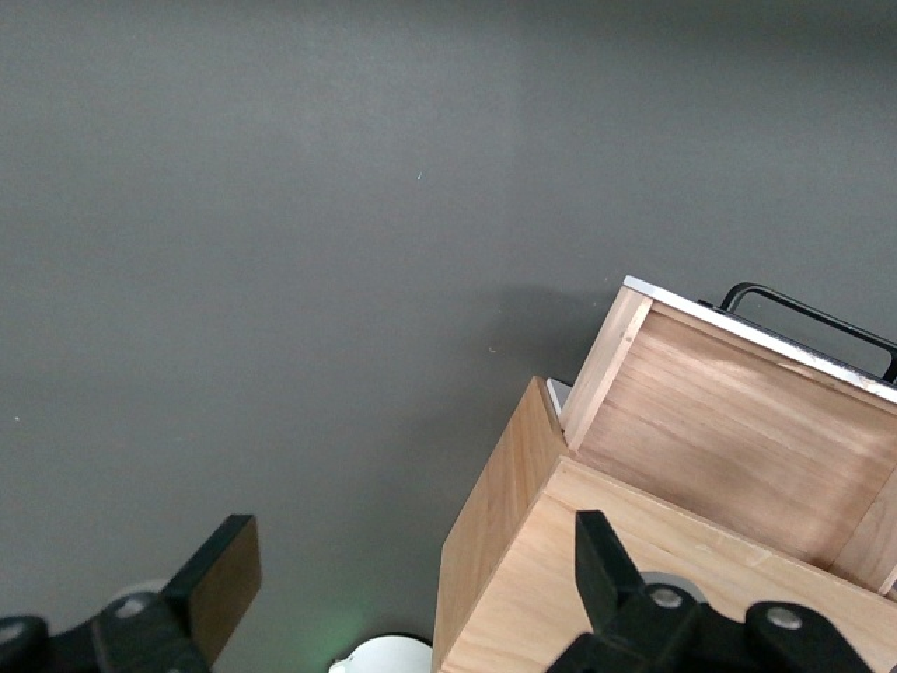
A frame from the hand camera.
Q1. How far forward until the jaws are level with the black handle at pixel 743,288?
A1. 286 mm

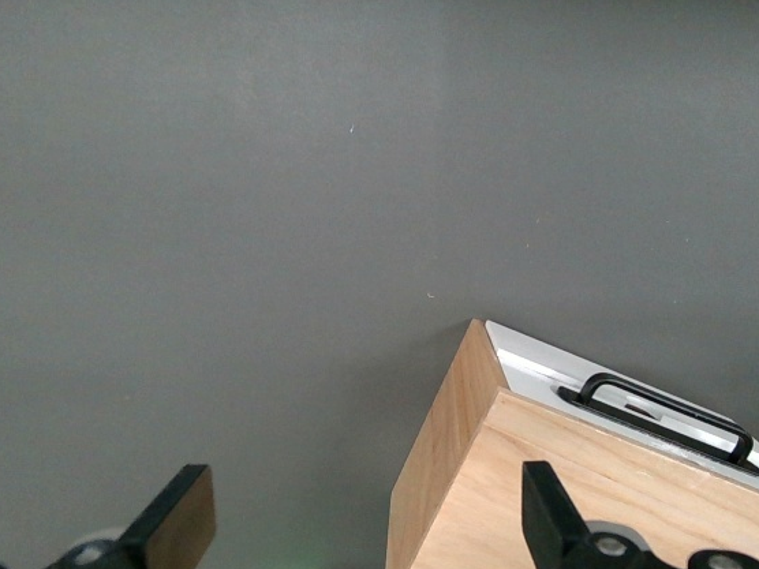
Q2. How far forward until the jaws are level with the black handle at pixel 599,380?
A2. 297 mm

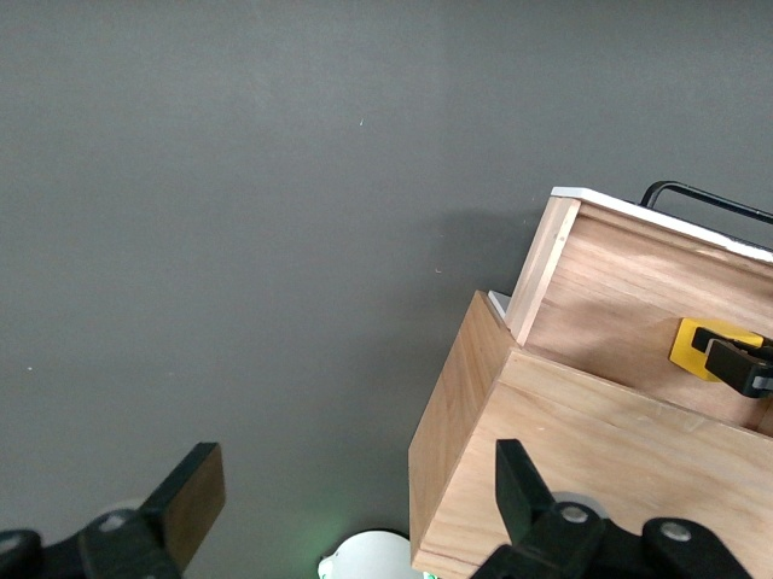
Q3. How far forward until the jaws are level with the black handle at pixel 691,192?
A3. 277 mm

